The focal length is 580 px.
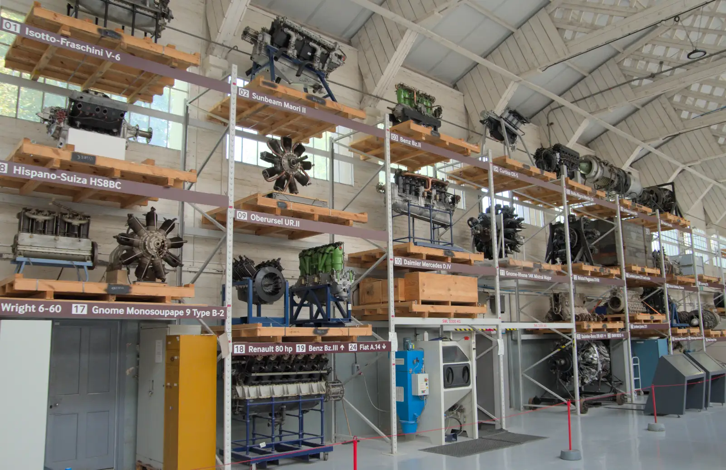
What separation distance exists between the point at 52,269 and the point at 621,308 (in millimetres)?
14458

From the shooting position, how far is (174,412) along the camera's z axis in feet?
25.3

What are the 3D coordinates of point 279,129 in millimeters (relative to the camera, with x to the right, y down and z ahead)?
(-1549, -1955, 10805)

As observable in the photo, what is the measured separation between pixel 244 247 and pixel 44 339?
4.64 metres

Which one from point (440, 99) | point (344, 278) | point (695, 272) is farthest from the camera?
point (695, 272)

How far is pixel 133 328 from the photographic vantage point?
29.3ft

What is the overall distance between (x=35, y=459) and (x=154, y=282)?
110 inches

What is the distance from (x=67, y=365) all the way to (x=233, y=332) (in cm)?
233

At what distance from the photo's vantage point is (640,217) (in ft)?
60.3

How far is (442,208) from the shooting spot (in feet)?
42.2

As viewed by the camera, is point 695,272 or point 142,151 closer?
point 142,151

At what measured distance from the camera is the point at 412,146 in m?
11.4

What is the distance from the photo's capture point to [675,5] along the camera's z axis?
12.5 meters

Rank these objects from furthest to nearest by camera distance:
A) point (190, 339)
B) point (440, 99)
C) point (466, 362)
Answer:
point (440, 99), point (466, 362), point (190, 339)

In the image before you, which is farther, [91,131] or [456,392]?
[456,392]

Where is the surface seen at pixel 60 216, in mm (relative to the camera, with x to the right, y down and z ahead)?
(-4090, -249, 7852)

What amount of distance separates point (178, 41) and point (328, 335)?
5837 millimetres

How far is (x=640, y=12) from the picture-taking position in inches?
508

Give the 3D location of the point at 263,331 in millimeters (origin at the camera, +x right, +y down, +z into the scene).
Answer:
(-1412, 1367, 8234)

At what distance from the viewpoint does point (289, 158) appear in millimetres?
10055

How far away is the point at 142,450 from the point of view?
8.43 meters

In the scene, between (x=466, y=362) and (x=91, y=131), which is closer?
(x=91, y=131)

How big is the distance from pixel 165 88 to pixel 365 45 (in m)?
4.93
